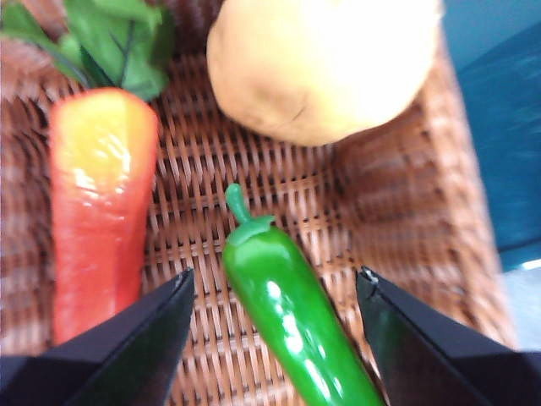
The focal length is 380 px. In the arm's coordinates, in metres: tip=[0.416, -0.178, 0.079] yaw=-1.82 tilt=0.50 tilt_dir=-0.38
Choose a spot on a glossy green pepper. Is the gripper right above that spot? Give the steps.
Glossy green pepper: at (292, 313)
Spot straight below the gripper: (275, 289)
Gap right in the image: about 0.007 m
Gap up in the image: about -0.010 m
Image right, in the arm's axes = (cos(yaw), sin(yaw)) = (cos(-1.82), sin(-1.82)) = (-0.247, -0.969)
Image up, in the arm's axes = (-sin(yaw), cos(yaw)) = (0.969, -0.247)
Move = gap right * image right + gap up * image up = 0.007 * (-0.247, -0.969) + (-0.010) * (0.969, -0.247) = (-0.011, -0.004) m
Target = tip + move = (0.416, -0.178) + (-0.011, -0.004) = (0.405, -0.182) m
Distance to move = sqrt((-0.011)^2 + (-0.004)^2) = 0.012 m
Lined up (within 0.02 m)? 0.012 < 0.02, so yes
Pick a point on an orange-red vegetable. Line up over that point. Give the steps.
Orange-red vegetable: at (97, 203)
Spot straight below the gripper: (275, 289)
Gap right in the image: about -0.066 m
Gap up in the image: about 0.033 m
Image right, in the arm's axes = (cos(yaw), sin(yaw)) = (cos(-1.82), sin(-1.82)) = (-0.247, -0.969)
Image up, in the arm's axes = (-sin(yaw), cos(yaw)) = (0.969, -0.247)
Move = gap right * image right + gap up * image up = -0.066 * (-0.247, -0.969) + 0.033 * (0.969, -0.247) = (0.048, 0.056) m
Target = tip + move = (0.416, -0.178) + (0.048, 0.056) = (0.464, -0.122) m
Distance to move = sqrt(0.048^2 + 0.056^2) = 0.074 m
Lined up before the move (within 0.02 m)? 0.074 >= 0.02, so no
